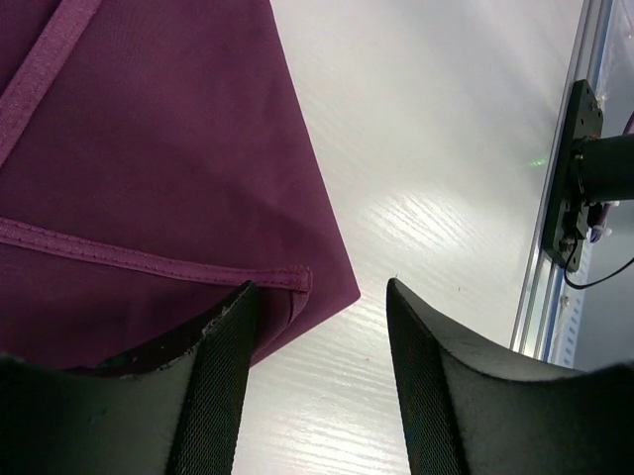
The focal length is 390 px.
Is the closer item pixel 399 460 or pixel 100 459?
pixel 100 459

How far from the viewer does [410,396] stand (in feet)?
0.353

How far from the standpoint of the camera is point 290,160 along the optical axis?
0.591 feet

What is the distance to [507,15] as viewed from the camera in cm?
32.4

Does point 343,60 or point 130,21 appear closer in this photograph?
point 130,21

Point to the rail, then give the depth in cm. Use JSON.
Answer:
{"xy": [531, 287], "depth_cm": 34.7}

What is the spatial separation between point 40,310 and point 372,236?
156 millimetres

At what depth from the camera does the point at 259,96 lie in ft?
0.557

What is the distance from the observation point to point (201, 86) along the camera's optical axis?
0.154 metres

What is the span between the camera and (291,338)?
0.588 ft

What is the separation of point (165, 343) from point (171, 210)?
72 millimetres

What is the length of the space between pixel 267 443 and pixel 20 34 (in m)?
0.182

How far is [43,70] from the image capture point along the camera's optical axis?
0.402 feet

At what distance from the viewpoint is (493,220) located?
308 mm

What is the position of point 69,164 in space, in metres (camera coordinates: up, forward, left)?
(0.025, 0.127, 0.084)

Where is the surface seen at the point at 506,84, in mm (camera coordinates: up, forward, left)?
(130, 322, -154)

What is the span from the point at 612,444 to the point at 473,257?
26.3 cm

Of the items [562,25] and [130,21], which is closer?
[130,21]
